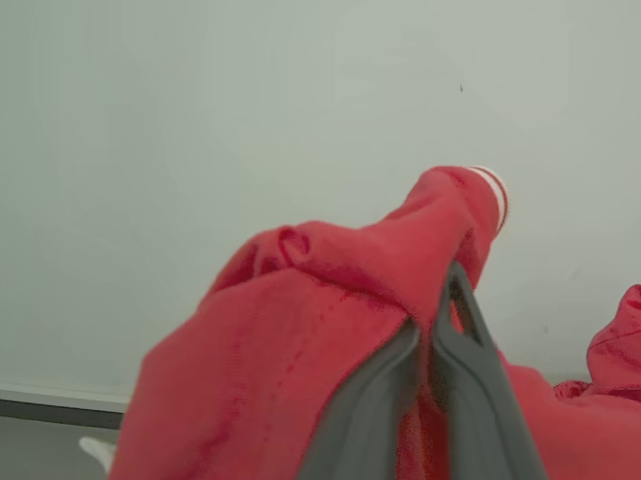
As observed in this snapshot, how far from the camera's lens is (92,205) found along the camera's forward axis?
2.481 feet

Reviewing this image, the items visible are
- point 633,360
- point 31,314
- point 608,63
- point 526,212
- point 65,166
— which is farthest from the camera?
point 31,314

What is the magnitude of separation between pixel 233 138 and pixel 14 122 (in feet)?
1.034

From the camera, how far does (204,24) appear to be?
624 mm

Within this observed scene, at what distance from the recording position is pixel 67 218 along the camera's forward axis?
0.776 meters

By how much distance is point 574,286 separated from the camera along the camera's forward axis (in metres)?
0.603

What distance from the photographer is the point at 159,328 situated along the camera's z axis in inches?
31.39

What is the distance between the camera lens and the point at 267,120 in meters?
0.643

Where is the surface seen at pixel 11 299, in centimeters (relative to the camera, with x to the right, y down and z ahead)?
(-48.6, 9.5, 86.0)

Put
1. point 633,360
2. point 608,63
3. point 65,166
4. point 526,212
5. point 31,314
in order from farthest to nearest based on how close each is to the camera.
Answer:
point 31,314 > point 65,166 > point 526,212 > point 608,63 > point 633,360

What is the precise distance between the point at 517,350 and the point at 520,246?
0.554 feet

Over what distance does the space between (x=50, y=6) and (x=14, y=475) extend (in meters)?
0.703

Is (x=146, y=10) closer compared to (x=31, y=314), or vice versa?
(x=146, y=10)

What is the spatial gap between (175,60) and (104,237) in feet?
0.938

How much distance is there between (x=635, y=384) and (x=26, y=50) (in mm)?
802

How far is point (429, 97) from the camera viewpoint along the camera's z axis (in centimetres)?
57.4

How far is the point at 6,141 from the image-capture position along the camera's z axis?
755 mm

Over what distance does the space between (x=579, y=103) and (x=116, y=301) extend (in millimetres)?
734

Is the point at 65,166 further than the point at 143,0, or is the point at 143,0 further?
the point at 65,166

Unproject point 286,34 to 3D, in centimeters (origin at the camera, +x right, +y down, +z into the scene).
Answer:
(-4.2, -25.3, 60.0)

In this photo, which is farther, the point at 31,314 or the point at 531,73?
the point at 31,314

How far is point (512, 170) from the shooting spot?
57.3 cm

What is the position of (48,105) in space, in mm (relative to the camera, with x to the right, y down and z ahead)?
(-361, -182, 719)
